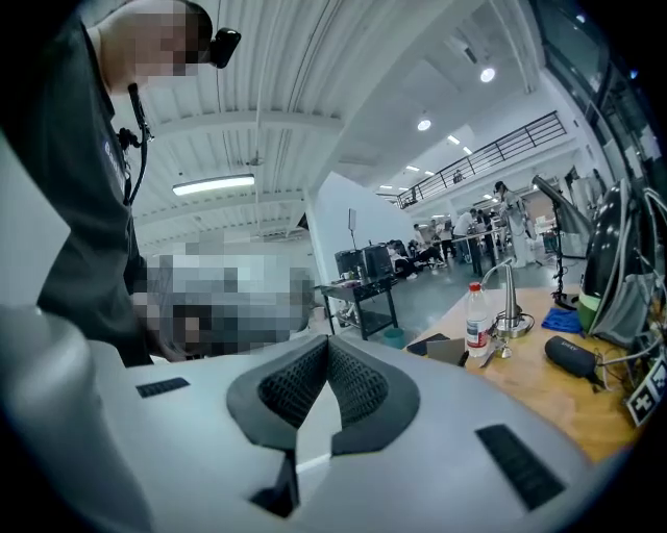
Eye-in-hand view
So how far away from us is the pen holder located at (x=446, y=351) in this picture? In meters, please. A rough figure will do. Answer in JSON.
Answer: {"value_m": 0.3}
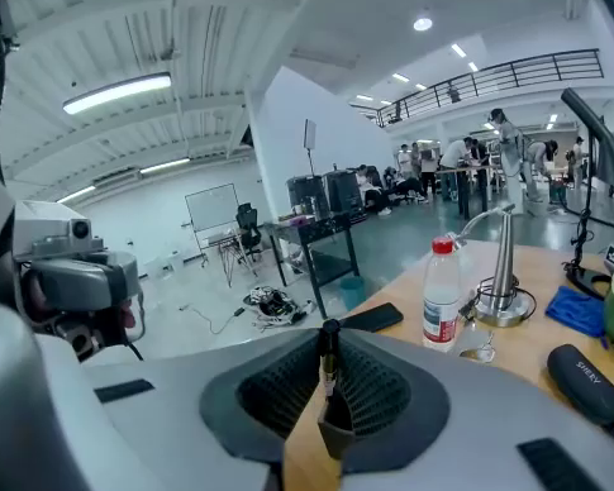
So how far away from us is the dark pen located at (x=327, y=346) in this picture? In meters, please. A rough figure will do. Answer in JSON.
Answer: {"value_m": 0.1}
